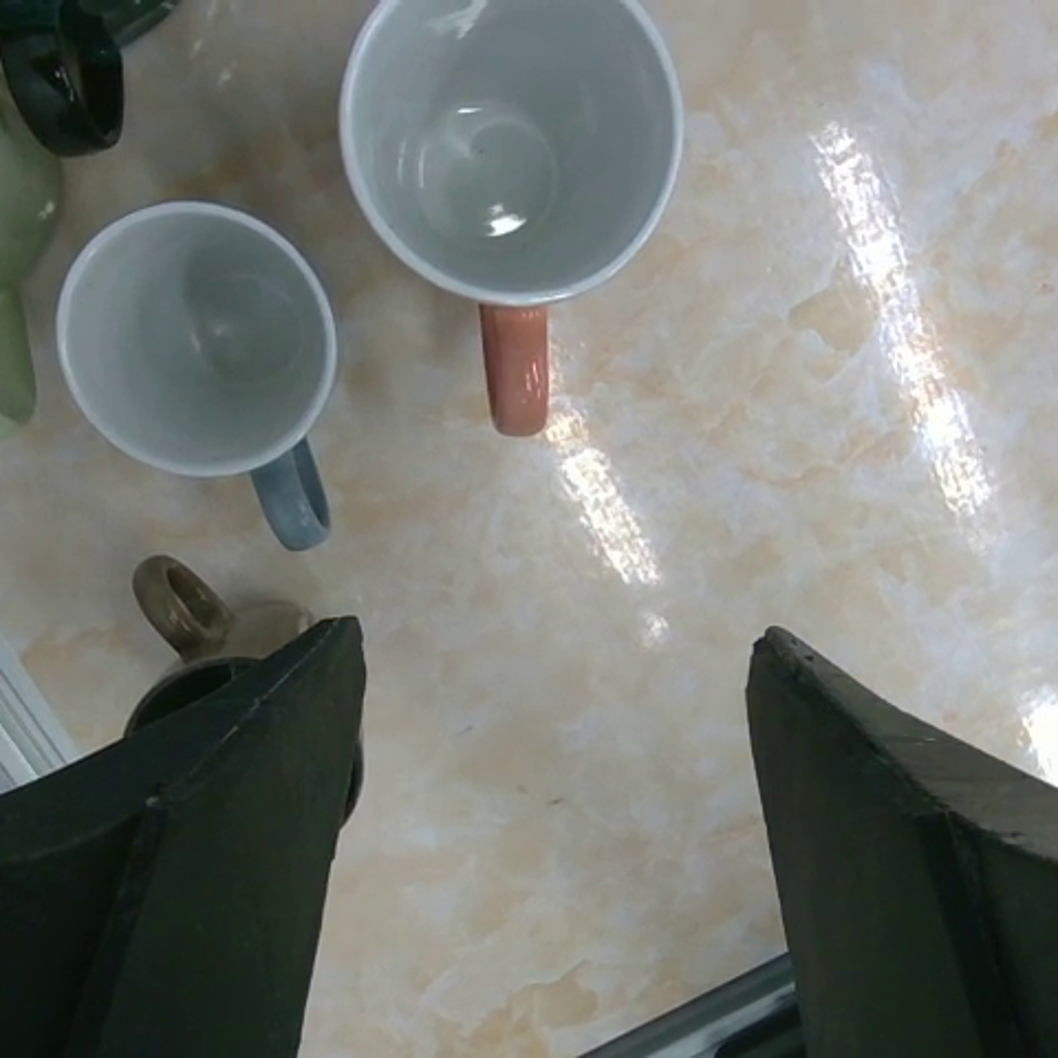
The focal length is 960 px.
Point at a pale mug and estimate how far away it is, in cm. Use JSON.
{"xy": [197, 329], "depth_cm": 31.1}
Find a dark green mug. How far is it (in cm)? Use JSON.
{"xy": [47, 54], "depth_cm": 23.7}
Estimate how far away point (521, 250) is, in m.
0.318
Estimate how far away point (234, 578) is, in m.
0.343
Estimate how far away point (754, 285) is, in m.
0.342
